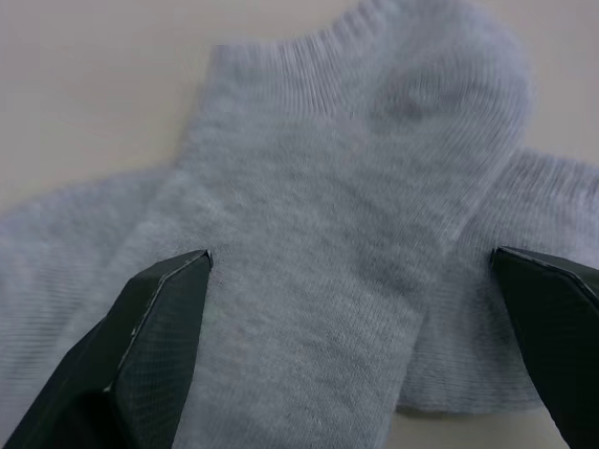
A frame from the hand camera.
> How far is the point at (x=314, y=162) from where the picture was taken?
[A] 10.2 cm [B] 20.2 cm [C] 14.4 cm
[A]
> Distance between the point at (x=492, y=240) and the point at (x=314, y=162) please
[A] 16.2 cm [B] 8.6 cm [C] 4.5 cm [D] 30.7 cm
[C]
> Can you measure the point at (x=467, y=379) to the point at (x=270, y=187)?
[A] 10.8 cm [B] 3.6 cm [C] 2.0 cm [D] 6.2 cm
[D]
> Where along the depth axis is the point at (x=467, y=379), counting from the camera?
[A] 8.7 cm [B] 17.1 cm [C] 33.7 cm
[A]
